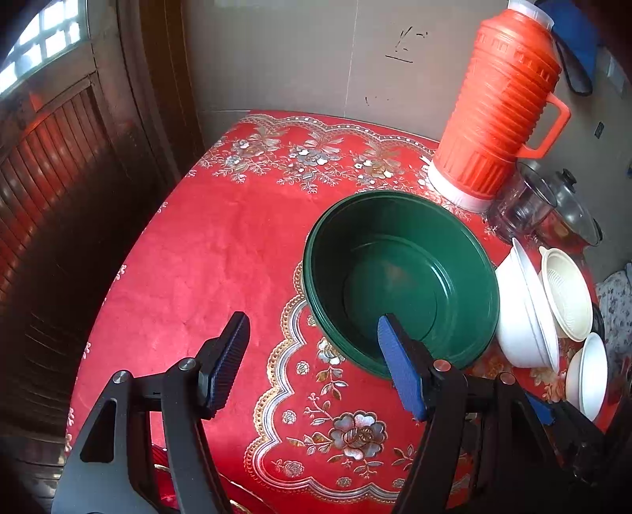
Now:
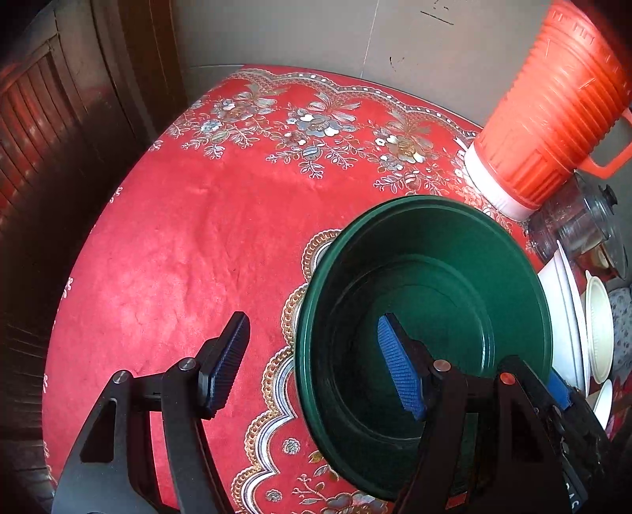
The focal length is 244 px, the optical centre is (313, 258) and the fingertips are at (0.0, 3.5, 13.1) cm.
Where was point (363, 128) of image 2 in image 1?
[345, 157]
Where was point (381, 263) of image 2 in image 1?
[358, 240]
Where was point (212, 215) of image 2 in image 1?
[243, 219]
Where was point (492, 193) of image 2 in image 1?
[449, 193]
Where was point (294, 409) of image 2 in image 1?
[304, 337]
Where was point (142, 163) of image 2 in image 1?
[183, 185]
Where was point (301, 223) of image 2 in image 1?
[305, 222]
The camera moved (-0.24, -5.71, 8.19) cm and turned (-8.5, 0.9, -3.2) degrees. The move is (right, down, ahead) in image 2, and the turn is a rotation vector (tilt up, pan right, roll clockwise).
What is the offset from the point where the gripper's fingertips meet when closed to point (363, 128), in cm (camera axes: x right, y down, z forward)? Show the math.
In image 1: (345, 157)
Lens distortion: too large to triangulate
Estimated depth ≈ 25.0 cm
Right of the camera ≈ 5.8 cm
Down from the camera ≈ -15.1 cm
Offset = (right, down, depth) − fingertips = (5.8, -15.1, 25.0) − (0.0, 3.5, 13.1) = (5.8, -18.6, 11.9) cm
If I closed now, would that point be between the fingertips? no
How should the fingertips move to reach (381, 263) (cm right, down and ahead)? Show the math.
In image 1: (358, 240)
Lens distortion: small
With the camera's turn undone = (358, 240) rotated by (8.5, -0.9, 3.2) degrees = (357, 206)
Parallax in y = 206 − 263 = -57 px
Pixels from centre = 206 − 258 = -52 px
Depth = (focal length × move down − pixels from centre × move ahead) / parallax = (244 × (-5.71) − (-52) × 8.19) / (-57) = (-1393.24 − (-425.88)) / (-57) = -967.36 / (-57) = 17.0 cm
Right of the camera ≈ 4.9 cm
Down from the camera ≈ 0.3 cm
Offset = (right, down, depth) − fingertips = (4.9, 0.3, 17.0) − (0.0, 3.5, 13.1) = (4.9, -3.2, 3.9) cm
If I closed now, would that point be between the fingertips? no
